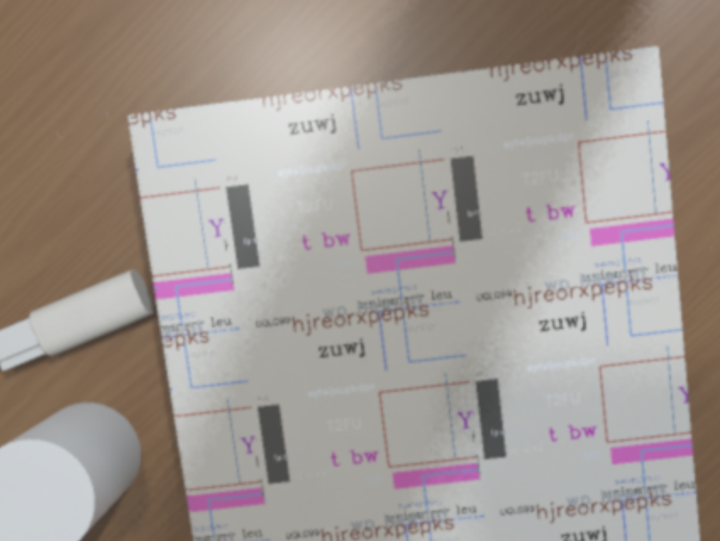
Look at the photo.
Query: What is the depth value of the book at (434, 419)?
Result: 10.4 in
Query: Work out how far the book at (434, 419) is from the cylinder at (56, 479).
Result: 4.2 in
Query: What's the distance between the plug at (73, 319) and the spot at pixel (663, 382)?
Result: 6.9 in
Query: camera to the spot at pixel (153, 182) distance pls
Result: 10.3 in
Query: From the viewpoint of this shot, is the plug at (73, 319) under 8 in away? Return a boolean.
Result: false
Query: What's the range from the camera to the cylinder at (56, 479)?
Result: 9.8 in
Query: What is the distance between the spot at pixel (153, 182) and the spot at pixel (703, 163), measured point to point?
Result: 6.5 in
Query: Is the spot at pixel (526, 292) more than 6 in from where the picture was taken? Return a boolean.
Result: true
